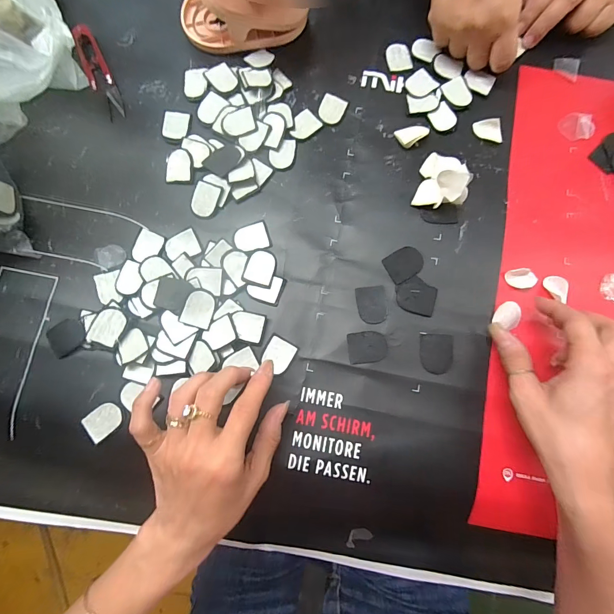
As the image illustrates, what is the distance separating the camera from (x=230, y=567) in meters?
0.371

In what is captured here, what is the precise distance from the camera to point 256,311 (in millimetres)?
308

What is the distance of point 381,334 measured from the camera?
305mm

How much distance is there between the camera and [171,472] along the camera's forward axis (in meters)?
0.231

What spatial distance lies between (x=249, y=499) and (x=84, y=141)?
1.174 feet

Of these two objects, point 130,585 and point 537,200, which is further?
point 537,200

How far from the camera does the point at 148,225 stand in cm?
32.0

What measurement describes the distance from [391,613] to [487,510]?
0.526 feet

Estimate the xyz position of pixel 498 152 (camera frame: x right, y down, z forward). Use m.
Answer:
(0.189, -0.153, 0.339)

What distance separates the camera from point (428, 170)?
0.320m

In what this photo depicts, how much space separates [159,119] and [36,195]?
5.28 inches

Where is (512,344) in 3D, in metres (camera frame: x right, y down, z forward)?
(0.171, 0.031, 0.282)

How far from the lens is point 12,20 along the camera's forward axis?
1.027 ft

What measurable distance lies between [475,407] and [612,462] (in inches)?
3.65

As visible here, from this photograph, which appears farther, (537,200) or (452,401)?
(537,200)

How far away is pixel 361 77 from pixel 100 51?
26.0 cm

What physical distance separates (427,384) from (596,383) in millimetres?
115

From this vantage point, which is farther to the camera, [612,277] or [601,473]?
[612,277]

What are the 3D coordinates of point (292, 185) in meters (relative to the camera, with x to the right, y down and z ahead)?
(-0.013, -0.115, 0.328)

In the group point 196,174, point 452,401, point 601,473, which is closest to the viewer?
point 601,473

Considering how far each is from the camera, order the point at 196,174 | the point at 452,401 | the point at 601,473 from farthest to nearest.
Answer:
the point at 196,174 → the point at 452,401 → the point at 601,473

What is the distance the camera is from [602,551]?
220mm

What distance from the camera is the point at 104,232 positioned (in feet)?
1.042
